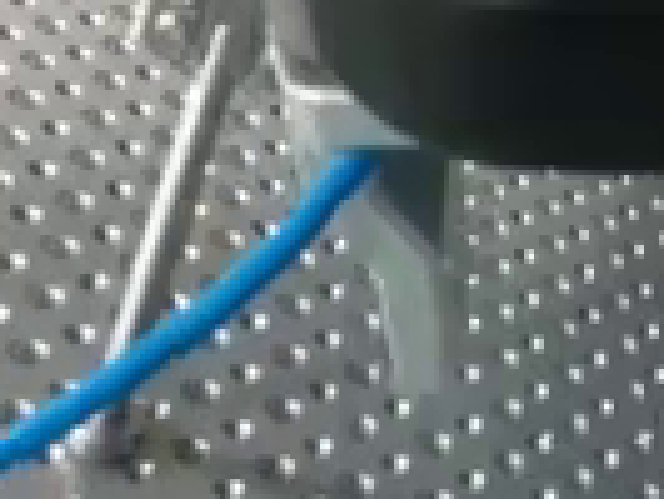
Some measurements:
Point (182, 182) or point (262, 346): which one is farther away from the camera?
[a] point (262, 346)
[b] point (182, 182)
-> [a]
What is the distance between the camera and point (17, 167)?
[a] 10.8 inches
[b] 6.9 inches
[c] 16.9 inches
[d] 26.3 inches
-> [c]
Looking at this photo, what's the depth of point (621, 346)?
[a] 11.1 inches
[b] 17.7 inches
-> [b]
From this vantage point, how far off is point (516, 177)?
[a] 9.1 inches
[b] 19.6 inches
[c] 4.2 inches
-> [b]
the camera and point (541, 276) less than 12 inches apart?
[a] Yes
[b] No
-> [b]
